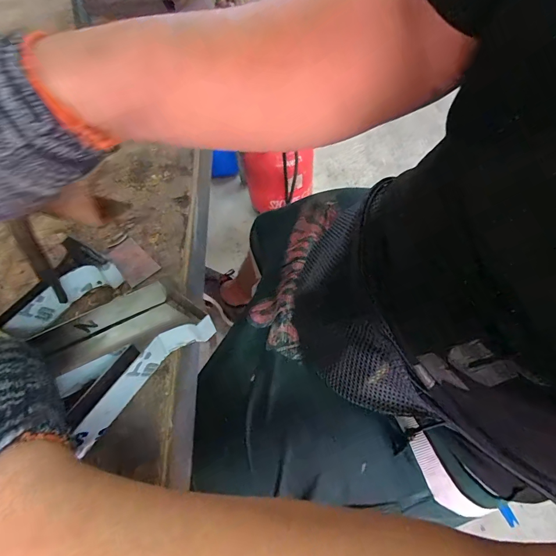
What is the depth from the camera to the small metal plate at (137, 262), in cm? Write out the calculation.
Opposite edges: (120, 241), (147, 279)
Physical span across the line of sight ~ 3.7 cm
Span in the image = sqrt((147 - 120)**2 + (279 - 241)**2) = 47 px
Focal length ~ 350 px
Distance from the camera = focal length * physical span / span in the image = 350 * 3.7 / 47 = 27.6 cm
